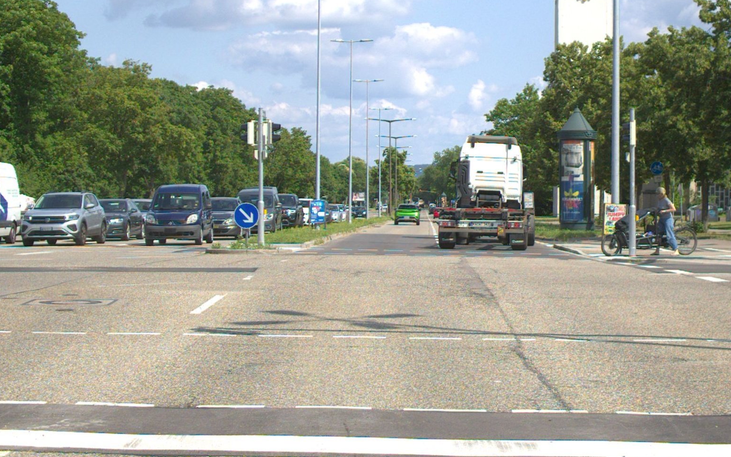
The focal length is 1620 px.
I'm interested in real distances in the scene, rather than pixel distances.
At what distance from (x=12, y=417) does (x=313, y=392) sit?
7.58ft

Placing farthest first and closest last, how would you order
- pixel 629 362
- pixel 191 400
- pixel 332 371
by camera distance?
pixel 629 362 > pixel 332 371 > pixel 191 400

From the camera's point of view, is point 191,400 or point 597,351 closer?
point 191,400

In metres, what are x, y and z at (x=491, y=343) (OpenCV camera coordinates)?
(1.16, 1.05, 14.82)

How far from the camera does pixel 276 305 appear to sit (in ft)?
61.4

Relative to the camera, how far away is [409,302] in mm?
19110

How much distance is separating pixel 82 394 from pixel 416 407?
89.8 inches

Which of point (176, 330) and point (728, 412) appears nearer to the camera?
point (728, 412)

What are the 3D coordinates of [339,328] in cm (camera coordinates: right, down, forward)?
(-26, 98, 1592)

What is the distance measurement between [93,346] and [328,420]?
4662 mm

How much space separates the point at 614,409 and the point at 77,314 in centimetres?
788

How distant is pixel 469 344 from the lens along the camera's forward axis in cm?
1465

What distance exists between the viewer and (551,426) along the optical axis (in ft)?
32.4

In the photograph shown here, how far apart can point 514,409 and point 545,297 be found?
9406 millimetres

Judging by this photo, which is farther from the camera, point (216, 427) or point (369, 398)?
point (369, 398)

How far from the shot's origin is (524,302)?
19371mm

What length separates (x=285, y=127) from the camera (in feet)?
132

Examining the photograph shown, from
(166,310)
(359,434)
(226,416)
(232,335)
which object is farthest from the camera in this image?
(166,310)

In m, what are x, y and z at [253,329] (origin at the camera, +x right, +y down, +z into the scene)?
(-1.09, 0.97, 15.68)

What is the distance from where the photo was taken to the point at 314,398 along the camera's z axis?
11.0 meters

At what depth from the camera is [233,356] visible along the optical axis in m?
13.5

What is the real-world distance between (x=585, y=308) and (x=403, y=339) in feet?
13.9

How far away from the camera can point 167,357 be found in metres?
13.3
